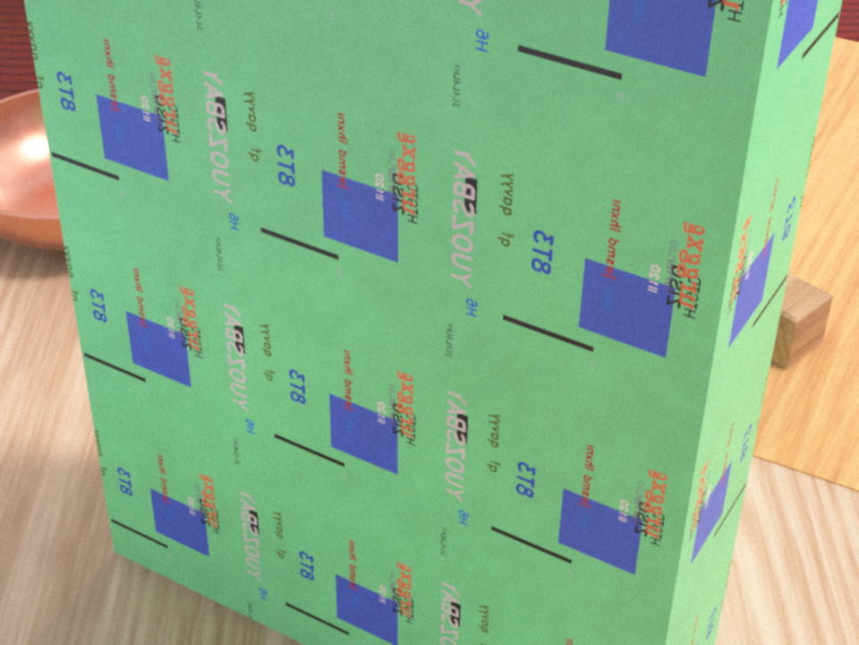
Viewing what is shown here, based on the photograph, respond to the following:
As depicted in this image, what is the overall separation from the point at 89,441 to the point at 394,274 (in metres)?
0.243

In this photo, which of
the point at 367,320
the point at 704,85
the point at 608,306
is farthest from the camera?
the point at 367,320

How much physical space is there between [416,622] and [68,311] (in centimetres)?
26.4

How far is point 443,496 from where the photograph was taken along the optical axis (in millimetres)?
430

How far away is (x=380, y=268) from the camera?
15.51 inches

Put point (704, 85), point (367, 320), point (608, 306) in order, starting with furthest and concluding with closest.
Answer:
point (367, 320) > point (608, 306) > point (704, 85)

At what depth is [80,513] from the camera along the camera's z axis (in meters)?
0.559

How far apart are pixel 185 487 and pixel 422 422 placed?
0.378 feet

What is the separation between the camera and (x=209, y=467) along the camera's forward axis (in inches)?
19.02

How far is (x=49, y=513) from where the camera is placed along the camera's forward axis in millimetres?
559

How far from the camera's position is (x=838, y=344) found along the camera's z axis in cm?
64.6

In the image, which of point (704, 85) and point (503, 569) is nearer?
point (704, 85)

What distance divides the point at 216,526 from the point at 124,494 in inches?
1.60

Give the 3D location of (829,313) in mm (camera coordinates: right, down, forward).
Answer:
(171, -4, 637)

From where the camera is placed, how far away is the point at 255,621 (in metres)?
0.519

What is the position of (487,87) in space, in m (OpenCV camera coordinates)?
(0.013, -0.054, 0.344)

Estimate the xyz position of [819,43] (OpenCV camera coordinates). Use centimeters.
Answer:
(9.0, -6.4, 34.3)

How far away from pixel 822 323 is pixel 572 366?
29.2cm

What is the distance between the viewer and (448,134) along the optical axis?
358 mm

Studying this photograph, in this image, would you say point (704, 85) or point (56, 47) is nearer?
point (704, 85)

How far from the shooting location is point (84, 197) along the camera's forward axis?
443 millimetres
